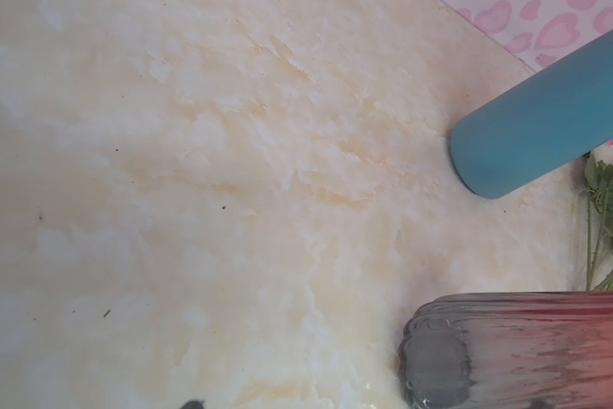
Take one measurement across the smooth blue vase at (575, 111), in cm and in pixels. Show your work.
Real span: about 8.3 cm
Endpoints: (549, 65), (595, 147)
Span in pixels = sqrt((595 - 549)^2 + (147 - 65)^2) = 94 px
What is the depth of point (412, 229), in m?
0.372
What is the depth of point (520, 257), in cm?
46.5
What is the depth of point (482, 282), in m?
0.407
